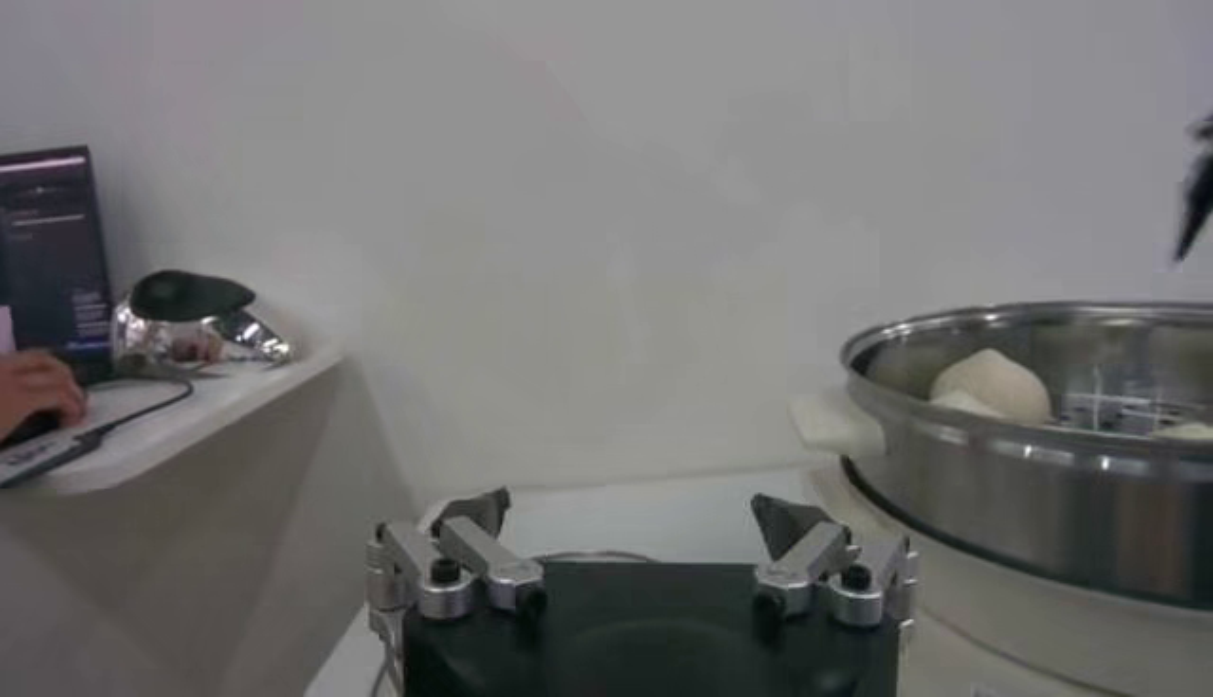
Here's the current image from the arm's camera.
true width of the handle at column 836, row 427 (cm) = 4.1
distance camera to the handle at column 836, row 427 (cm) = 35.6
